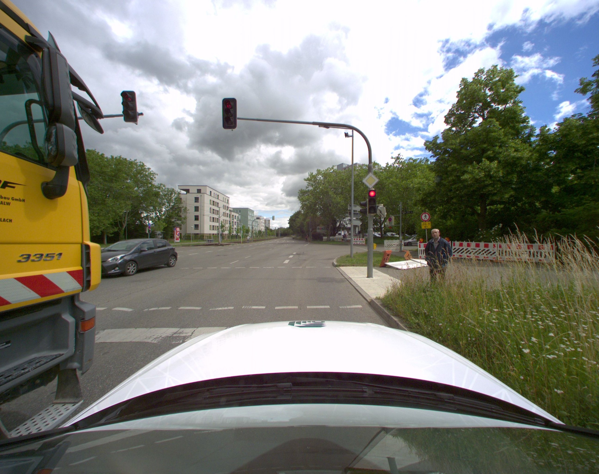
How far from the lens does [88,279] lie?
170 cm

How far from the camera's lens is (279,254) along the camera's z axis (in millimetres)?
17592

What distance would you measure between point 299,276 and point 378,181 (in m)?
4.41

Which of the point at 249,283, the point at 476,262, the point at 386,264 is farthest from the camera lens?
the point at 386,264

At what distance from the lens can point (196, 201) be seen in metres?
71.7

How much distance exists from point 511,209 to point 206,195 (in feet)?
246

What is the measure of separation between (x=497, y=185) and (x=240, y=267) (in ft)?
47.0

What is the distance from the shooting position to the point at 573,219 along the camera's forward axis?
12400 mm

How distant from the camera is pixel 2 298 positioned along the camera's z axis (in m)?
1.22

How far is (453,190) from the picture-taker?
1438cm

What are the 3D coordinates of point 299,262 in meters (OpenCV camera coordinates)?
(-0.22, 1.50, 12.58)

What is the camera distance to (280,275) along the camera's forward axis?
28.8 feet

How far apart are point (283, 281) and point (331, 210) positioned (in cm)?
4038

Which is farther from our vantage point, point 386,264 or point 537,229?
point 537,229

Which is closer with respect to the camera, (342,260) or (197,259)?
(342,260)

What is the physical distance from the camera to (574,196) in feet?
37.7

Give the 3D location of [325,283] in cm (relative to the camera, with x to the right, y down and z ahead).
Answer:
(70, 154, 733)

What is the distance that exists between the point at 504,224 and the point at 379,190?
2046 centimetres

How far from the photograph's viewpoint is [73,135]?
135 cm

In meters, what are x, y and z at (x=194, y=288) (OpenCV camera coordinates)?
(-3.27, 1.57, 6.70)

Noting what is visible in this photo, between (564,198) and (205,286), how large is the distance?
17432 millimetres

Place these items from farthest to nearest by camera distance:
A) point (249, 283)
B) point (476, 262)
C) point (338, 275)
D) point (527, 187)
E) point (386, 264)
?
point (527, 187)
point (386, 264)
point (338, 275)
point (249, 283)
point (476, 262)
